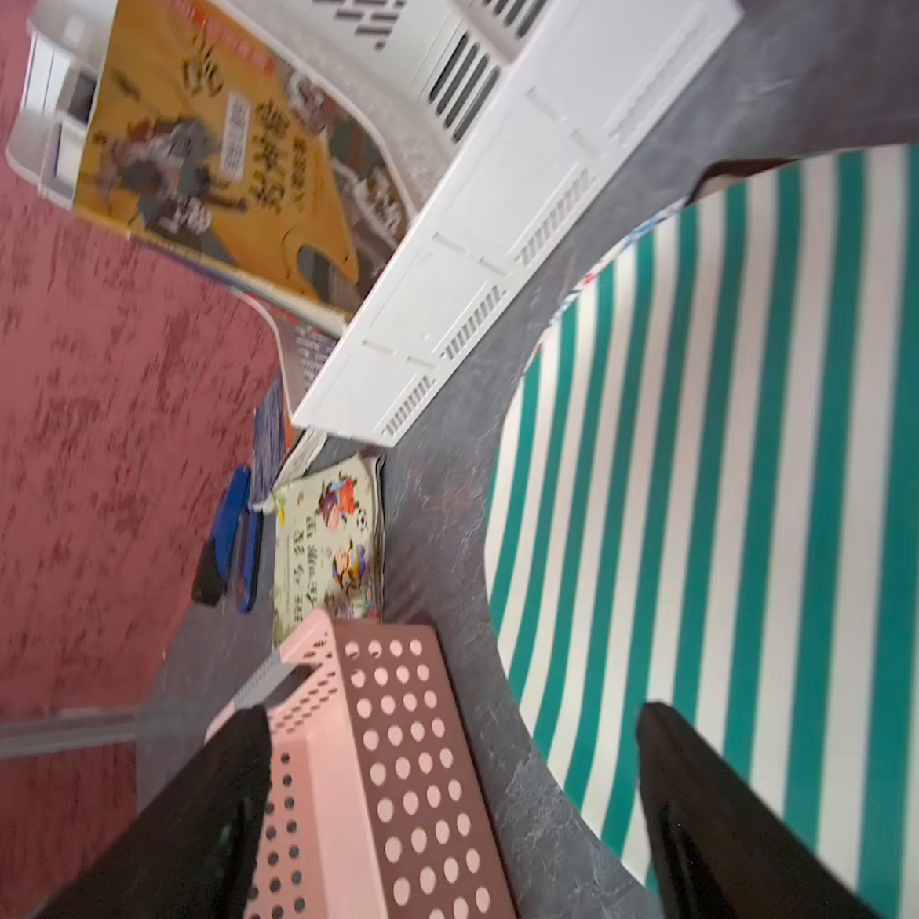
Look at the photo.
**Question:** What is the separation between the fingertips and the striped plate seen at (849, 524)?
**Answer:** ~145 mm

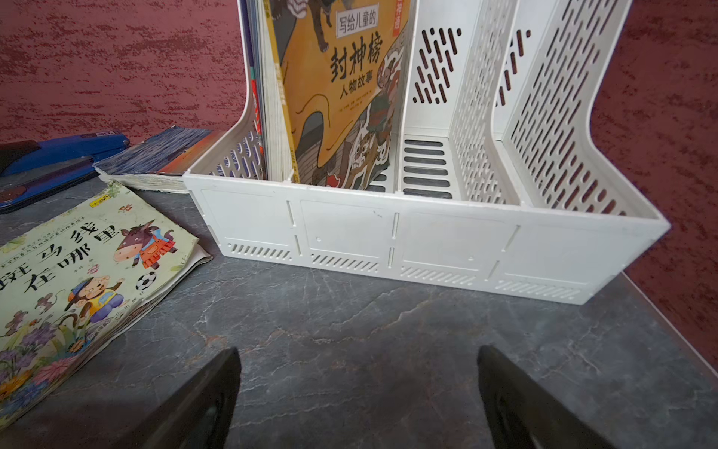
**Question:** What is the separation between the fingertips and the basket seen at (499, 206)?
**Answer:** ~125 mm

